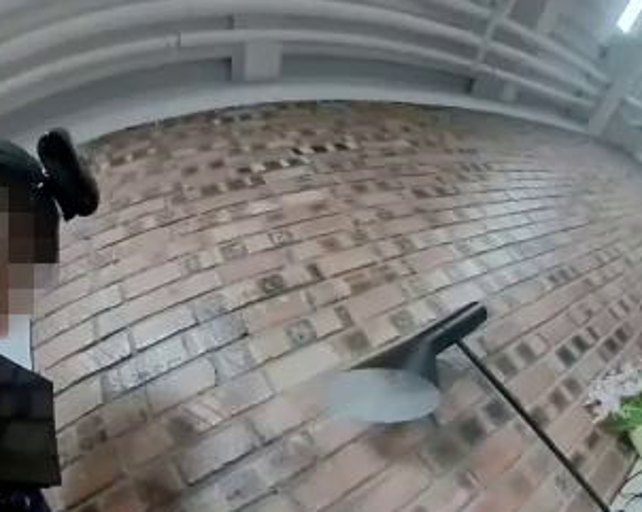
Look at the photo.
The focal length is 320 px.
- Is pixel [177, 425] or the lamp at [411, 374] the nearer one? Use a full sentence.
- Between pixel [177, 425] and the lamp at [411, 374], the lens is nearest to the lamp at [411, 374].
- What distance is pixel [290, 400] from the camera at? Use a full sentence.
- From the viewpoint of this photo, pixel [290, 400] is 468 millimeters away.
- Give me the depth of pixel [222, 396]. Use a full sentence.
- The distance from the camera to pixel [222, 396] is 473 millimeters.
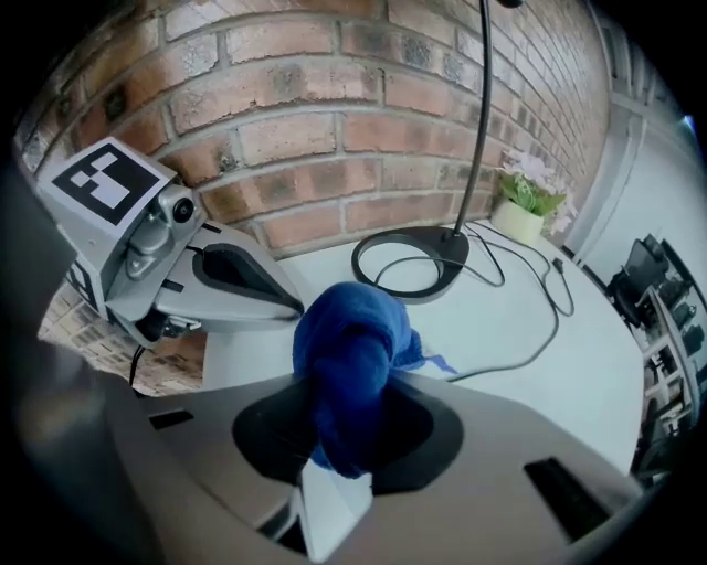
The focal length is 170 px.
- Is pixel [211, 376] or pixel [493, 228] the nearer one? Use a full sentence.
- Between pixel [211, 376] and pixel [493, 228], the lens is nearest to pixel [211, 376].
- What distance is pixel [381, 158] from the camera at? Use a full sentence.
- From the viewpoint of this photo, pixel [381, 158] is 199 millimeters away.
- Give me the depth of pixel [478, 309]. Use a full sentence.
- The distance from the camera to pixel [478, 309] is 177 millimeters.
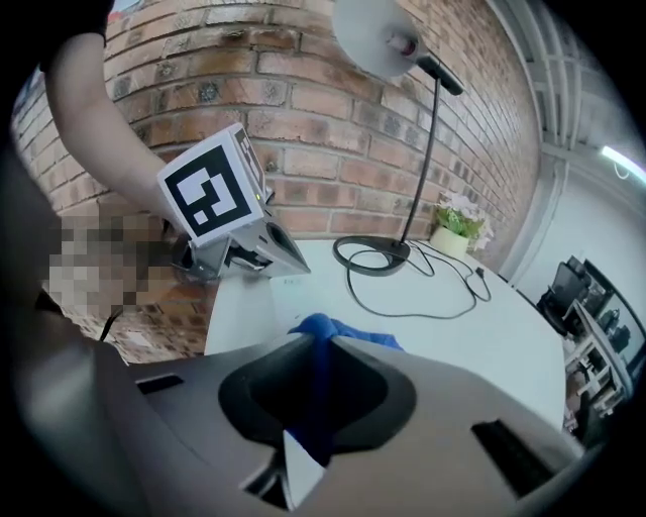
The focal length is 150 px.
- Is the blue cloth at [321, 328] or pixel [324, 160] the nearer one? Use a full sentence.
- Between the blue cloth at [321, 328] and pixel [324, 160], the lens is nearest to the blue cloth at [321, 328].
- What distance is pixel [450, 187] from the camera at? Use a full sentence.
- From the viewpoint of this photo, pixel [450, 187] is 408 millimeters away.
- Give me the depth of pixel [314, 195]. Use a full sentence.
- The distance from the camera to pixel [314, 195] is 304 millimeters.
